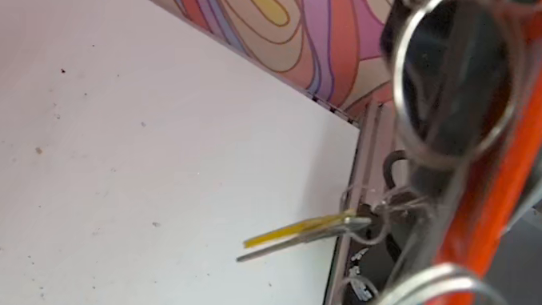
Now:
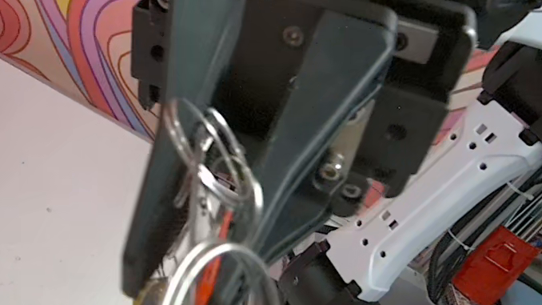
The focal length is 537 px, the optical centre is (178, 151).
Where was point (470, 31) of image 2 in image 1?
moved
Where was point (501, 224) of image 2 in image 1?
out of view
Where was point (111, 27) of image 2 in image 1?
out of view
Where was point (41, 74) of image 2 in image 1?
out of view
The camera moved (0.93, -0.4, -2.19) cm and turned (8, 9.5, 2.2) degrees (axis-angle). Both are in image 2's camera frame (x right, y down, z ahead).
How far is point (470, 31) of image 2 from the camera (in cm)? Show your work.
Same point in image 1: it moved, so can't triangulate
Depth by eye ≈ 15.1 cm
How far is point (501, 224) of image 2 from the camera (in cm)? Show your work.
Same point in image 1: out of view, so can't triangulate
Depth by eye ≈ 79.2 cm
